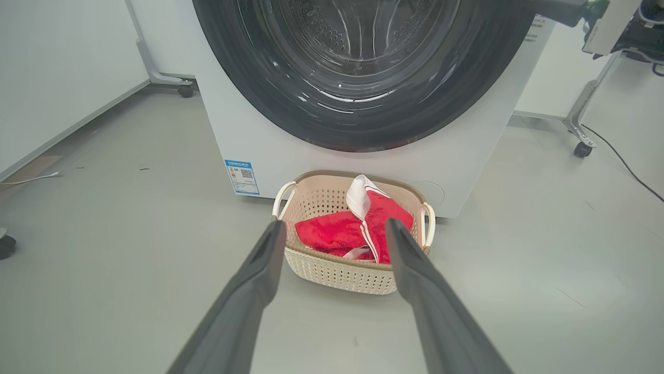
Who's closer to the camera, pixel (x=360, y=359) or pixel (x=293, y=276)?
A) pixel (x=360, y=359)
B) pixel (x=293, y=276)
-> A
I'd like the distance from the camera to the clothes at (x=337, y=234).
A) 44.6 centimetres
B) 87.3 centimetres
C) 170.9 centimetres
-> A
How far into the scene is pixel (x=507, y=101), counting from the camera?
A) 8.5 centimetres
B) 36.8 centimetres
C) 17.7 centimetres
D) 76.4 centimetres
-> B
pixel (x=326, y=13) or pixel (x=170, y=269) nearer to camera
A) pixel (x=326, y=13)
B) pixel (x=170, y=269)
-> A
What's the camera depth reading for pixel (x=362, y=343)?
A) 42.1 centimetres
B) 24.8 centimetres
C) 14.7 centimetres
-> A
Need depth of pixel (x=356, y=60) from the camera.
A) 58.6 centimetres
B) 129.2 centimetres
C) 87.0 centimetres
D) 39.5 centimetres
-> D
Estimate the distance that separates pixel (x=293, y=276) and the clothes at (x=337, y=234).
A) 12.2 centimetres
B) 6.1 centimetres
C) 3.0 centimetres
-> A
